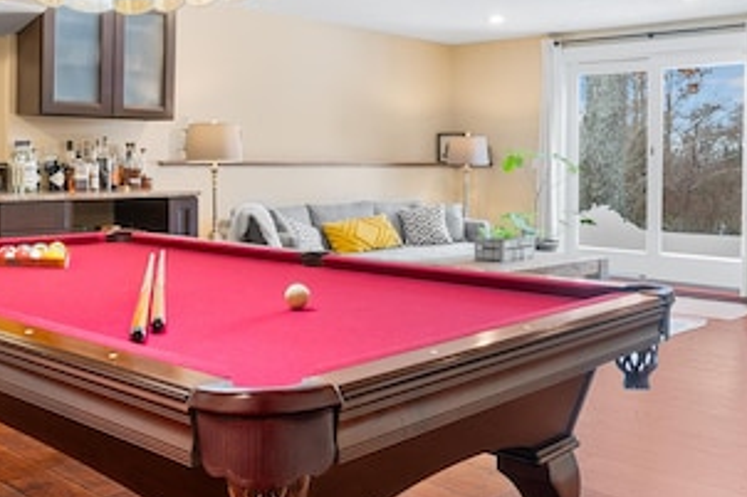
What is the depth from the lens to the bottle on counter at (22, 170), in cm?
500.4
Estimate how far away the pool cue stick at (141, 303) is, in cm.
176.4
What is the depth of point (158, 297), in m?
1.921
